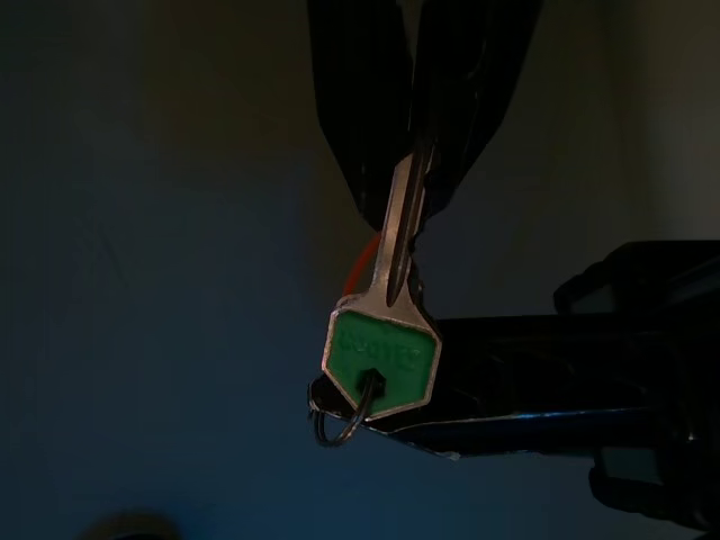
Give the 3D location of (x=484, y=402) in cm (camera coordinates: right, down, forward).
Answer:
(2.5, 2.5, 8.7)

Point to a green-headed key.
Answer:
(383, 354)

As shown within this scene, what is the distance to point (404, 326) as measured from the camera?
0.083 meters

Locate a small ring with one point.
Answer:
[339, 422]

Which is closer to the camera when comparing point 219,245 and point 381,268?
point 381,268

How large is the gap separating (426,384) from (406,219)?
3.1cm

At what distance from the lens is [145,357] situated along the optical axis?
212 mm

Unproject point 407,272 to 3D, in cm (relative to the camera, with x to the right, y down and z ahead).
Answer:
(0.9, 0.0, 8.4)

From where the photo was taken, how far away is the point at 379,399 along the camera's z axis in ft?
0.283

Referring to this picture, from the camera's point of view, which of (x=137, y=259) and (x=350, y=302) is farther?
(x=137, y=259)

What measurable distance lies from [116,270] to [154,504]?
0.362 ft

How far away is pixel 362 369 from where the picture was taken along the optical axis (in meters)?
0.087

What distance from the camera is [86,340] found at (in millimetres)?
200

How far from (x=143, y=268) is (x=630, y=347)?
8.18 inches

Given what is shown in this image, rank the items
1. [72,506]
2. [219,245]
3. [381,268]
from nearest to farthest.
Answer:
[381,268] → [72,506] → [219,245]

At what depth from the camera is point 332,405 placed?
0.092 m

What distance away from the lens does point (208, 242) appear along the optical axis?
242 mm

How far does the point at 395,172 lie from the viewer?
7.8cm
